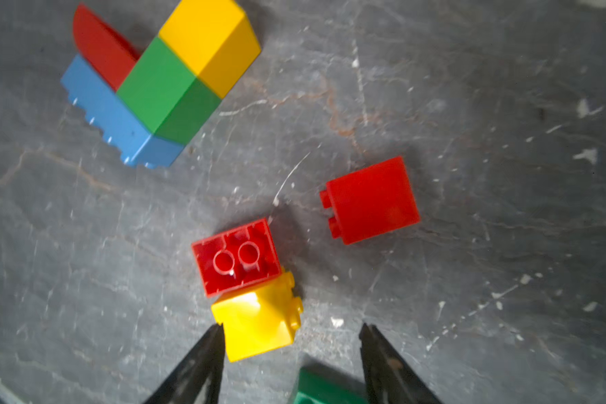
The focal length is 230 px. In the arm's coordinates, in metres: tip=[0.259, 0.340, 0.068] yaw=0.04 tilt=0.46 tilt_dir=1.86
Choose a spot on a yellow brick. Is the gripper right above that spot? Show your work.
Yellow brick: pixel (259, 311)
Where the gripper would land: (307, 286)
Error right in the picture ≈ -0.024 m
Error up in the picture ≈ -0.004 m
Picture right, in the arm's axes = (cos(yaw), sin(yaw)) = (cos(0.04), sin(0.04)) = (0.999, 0.040)
Picture up, in the arm's axes = (-sin(yaw), cos(yaw)) = (-0.040, 0.999)
Move = error right × picture right + error up × picture up = -0.024 × (0.999, 0.040) + (-0.004) × (-0.040, 0.999) = (-0.024, -0.005) m
Target = tip + move = (0.259, 0.340) + (-0.024, -0.005) = (0.235, 0.335) m
Length of the move = √((-0.024)² + (-0.005)²) = 0.025 m
Lined up (within 0.02 m)? 0.025 ≥ 0.02, so no
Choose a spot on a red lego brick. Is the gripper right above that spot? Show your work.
Red lego brick: pixel (370, 198)
Where the gripper would land: (307, 286)
Error right in the picture ≈ 0.033 m
Error up in the picture ≈ 0.054 m
Picture right, in the arm's axes = (cos(yaw), sin(yaw)) = (cos(0.04), sin(0.04)) = (0.999, 0.040)
Picture up, in the arm's axes = (-sin(yaw), cos(yaw)) = (-0.040, 0.999)
Move = error right × picture right + error up × picture up = 0.033 × (0.999, 0.040) + 0.054 × (-0.040, 0.999) = (0.031, 0.055) m
Target = tip + move = (0.259, 0.340) + (0.031, 0.055) = (0.290, 0.395) m
Length of the move = √(0.031² + 0.055²) = 0.063 m
Lined up (within 0.02 m)? 0.063 ≥ 0.02, so no
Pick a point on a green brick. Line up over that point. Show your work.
Green brick: pixel (166, 95)
Where the gripper would land: (307, 286)
Error right in the picture ≈ -0.074 m
Error up in the picture ≈ 0.104 m
Picture right, in the arm's axes = (cos(yaw), sin(yaw)) = (cos(0.04), sin(0.04)) = (0.999, 0.040)
Picture up, in the arm's axes = (-sin(yaw), cos(yaw)) = (-0.040, 0.999)
Move = error right × picture right + error up × picture up = -0.074 × (0.999, 0.040) + 0.104 × (-0.040, 0.999) = (-0.078, 0.101) m
Target = tip + move = (0.259, 0.340) + (-0.078, 0.101) = (0.181, 0.441) m
Length of the move = √((-0.078)² + 0.101²) = 0.128 m
Lined up before the move (within 0.02 m)? 0.128 ≥ 0.02, so no
